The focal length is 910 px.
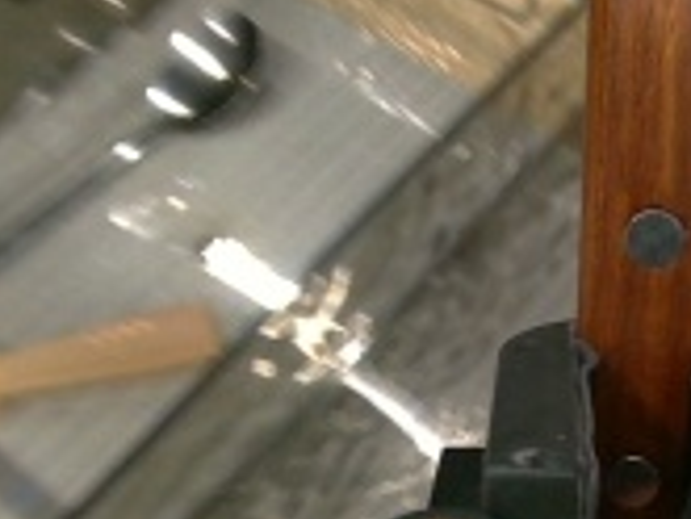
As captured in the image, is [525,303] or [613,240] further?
[525,303]

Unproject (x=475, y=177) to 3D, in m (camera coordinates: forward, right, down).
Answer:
(0.244, 0.035, -0.022)

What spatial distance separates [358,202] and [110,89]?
107 millimetres

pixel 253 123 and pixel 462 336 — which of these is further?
pixel 253 123

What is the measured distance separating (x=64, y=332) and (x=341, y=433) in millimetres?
120

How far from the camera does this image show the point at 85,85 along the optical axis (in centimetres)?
37.0

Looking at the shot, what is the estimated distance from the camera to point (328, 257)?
0.760ft

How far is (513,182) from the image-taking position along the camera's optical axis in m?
0.24

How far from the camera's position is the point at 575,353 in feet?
0.27

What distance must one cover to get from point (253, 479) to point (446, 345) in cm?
8.0

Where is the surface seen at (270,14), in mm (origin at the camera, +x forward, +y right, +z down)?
(387, -28, -97)

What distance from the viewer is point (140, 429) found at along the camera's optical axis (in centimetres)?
29.7

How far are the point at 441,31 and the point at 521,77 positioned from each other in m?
0.11

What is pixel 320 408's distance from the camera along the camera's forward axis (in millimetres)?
220

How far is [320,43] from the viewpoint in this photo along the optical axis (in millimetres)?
376

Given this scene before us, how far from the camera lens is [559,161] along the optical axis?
9.79 inches

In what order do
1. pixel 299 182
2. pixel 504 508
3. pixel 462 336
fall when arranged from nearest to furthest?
pixel 504 508, pixel 462 336, pixel 299 182

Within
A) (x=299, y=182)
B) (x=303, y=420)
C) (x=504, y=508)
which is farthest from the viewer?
(x=299, y=182)

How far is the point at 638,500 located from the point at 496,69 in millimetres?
282

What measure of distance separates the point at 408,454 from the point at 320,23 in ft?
0.62

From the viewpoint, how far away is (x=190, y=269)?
0.33 metres

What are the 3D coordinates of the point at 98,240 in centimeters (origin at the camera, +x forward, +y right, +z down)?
(33.9, -8.2, -0.6)

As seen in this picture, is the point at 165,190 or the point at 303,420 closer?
the point at 303,420
